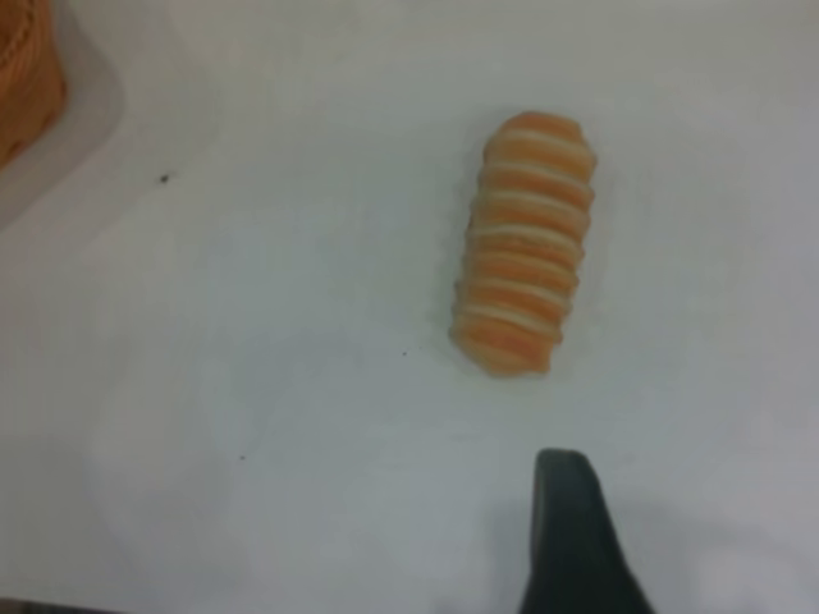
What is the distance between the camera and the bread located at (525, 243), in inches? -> Estimated at 15.6 in.
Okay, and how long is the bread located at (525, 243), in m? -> Roughly 0.144 m.
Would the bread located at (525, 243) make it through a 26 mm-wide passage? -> No.
